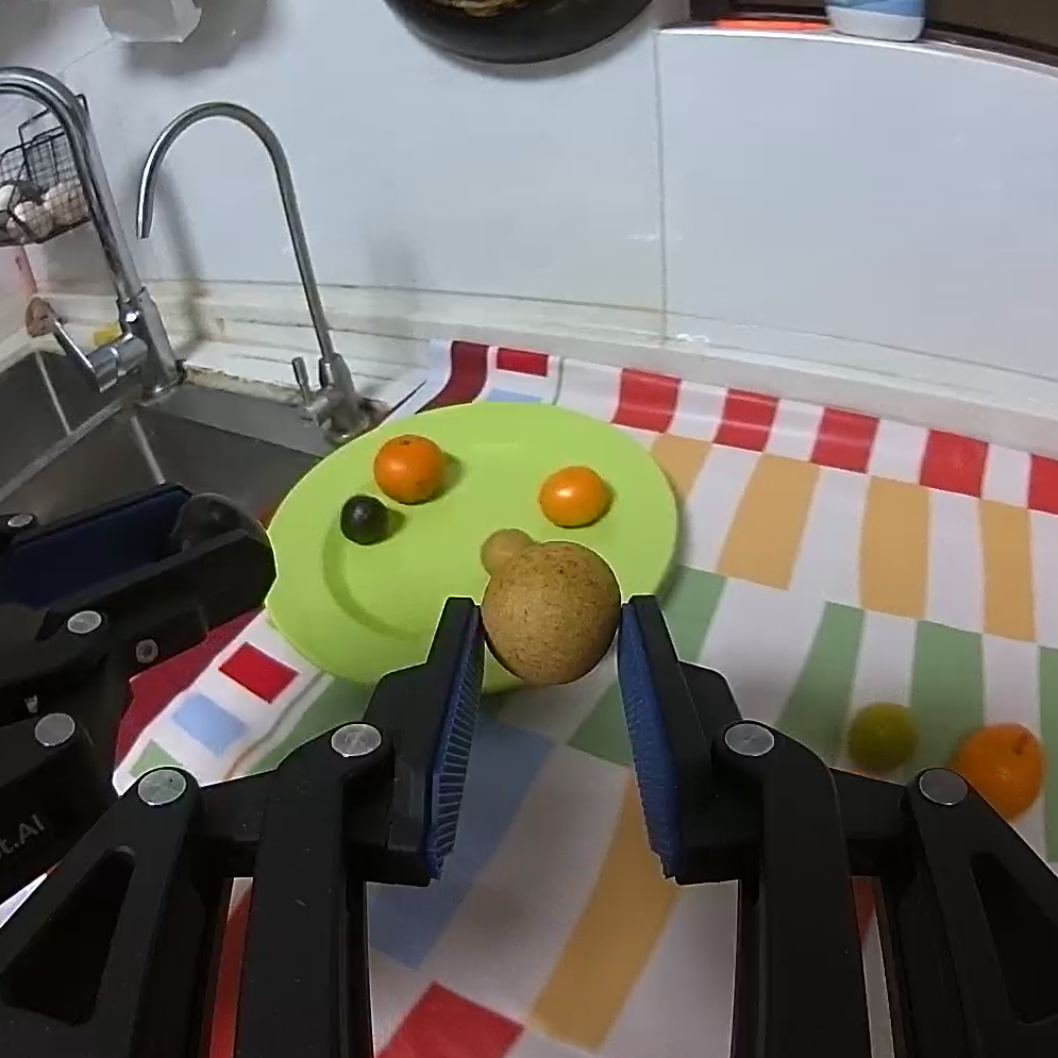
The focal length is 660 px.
After rotating this photo by 180 degrees, is the brown pear to the left or right of the orange at (x=1001, y=765)? Answer in JSON.

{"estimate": "right"}

A tight bounding box around the orange at (x=1001, y=765) must grow to also include the brown pear. Which side edge has to be pushed outward, the right or left one? Answer in JSON.

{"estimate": "left"}

Stretching a string straight from the camera to each, which of the orange at (x=1001, y=765) or the brown pear needs less string? Answer in JSON.

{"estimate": "the brown pear"}

